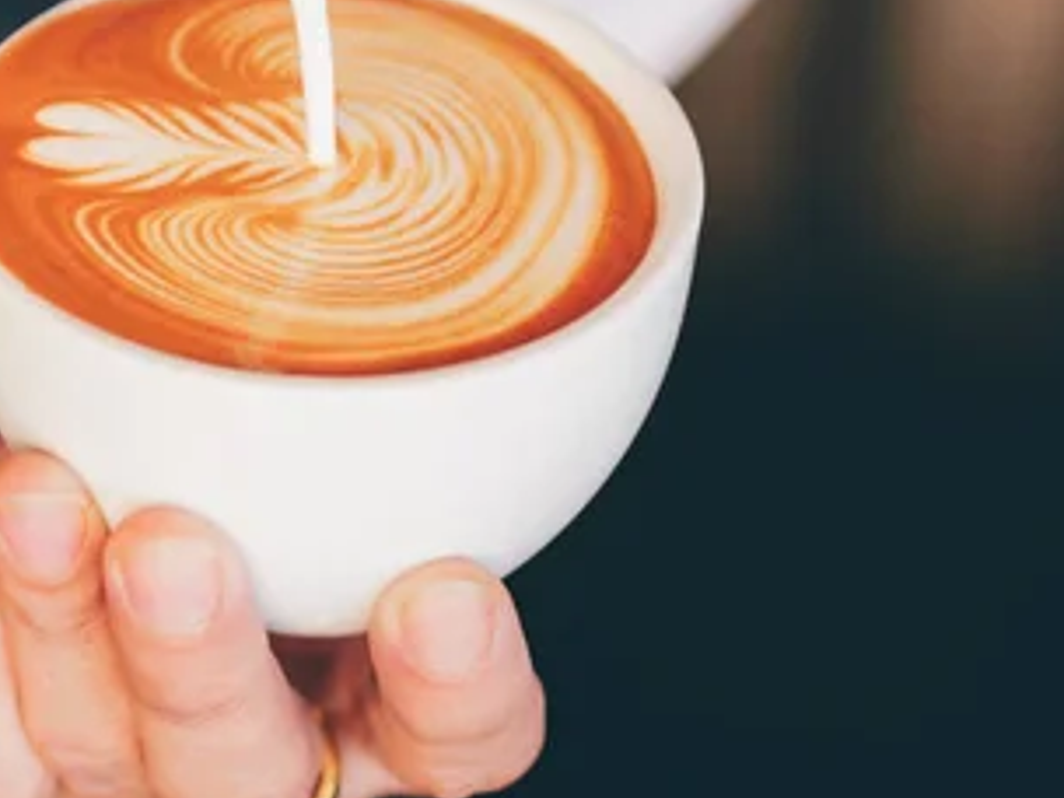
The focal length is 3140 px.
The distance from the camera to the white ceramic cup comes out to 39.6 cm.
